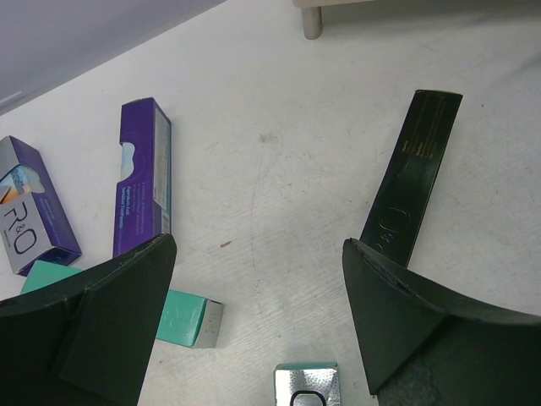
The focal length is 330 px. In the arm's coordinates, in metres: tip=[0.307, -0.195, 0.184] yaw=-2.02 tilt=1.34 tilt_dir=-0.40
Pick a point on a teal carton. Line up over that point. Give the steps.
Teal carton: pixel (190, 321)
Spot straight below the gripper: (301, 306)
Error right in the picture ≈ -0.083 m
Error up in the picture ≈ -0.018 m
Picture right, in the arm's axes = (cos(yaw), sin(yaw)) = (cos(-2.02), sin(-2.02)) = (-0.434, -0.901)
Picture up, in the arm's axes = (-sin(yaw), cos(yaw)) = (0.901, -0.434)
Move = error right · picture right + error up · picture up = -0.083 · (-0.434, -0.901) + (-0.018) · (0.901, -0.434) = (0.020, 0.083) m
Target = tip + move = (0.307, -0.195) + (0.020, 0.083) = (0.327, -0.112) m
Length of the move = √(0.020² + 0.083²) = 0.085 m
Lined up before moving (within 0.02 m)? 0.085 ≥ 0.02, so no
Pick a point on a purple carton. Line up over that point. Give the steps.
Purple carton: pixel (144, 189)
Spot straight below the gripper: (301, 306)
Error right in the picture ≈ -0.146 m
Error up in the picture ≈ 0.105 m
Picture right, in the arm's axes = (cos(yaw), sin(yaw)) = (cos(-2.02), sin(-2.02)) = (-0.434, -0.901)
Picture up, in the arm's axes = (-sin(yaw), cos(yaw)) = (0.901, -0.434)
Move = error right · picture right + error up · picture up = -0.146 · (-0.434, -0.901) + 0.105 · (0.901, -0.434) = (0.158, 0.086) m
Target = tip + move = (0.307, -0.195) + (0.158, 0.086) = (0.465, -0.109) m
Length of the move = √(0.158² + 0.086²) = 0.180 m
Lined up before moving (within 0.02 m)? 0.180 ≥ 0.02, so no
